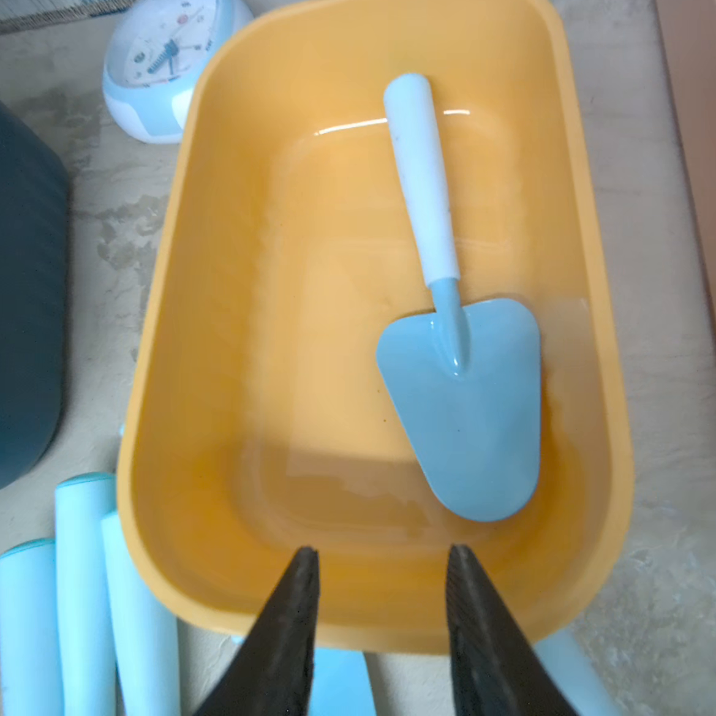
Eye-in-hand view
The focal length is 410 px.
Fingertips to the yellow bin at (267, 462): how far (centimeters)?

11.7

How far should the end effector advance along its axis to be level with the pale blue handle at (410, 109) (centimeters)?

17.8

In the gripper's own frame, what is the left/right and up/down move toward the pale blue handle at (410, 109) (centimeters)?

1.3 right, then 9.4 up

how far to strafe and how far to raise or lower to aim at the pale blue shovel at (455, 357)
(Unit: centimeters)

3.1 right, then 0.2 up

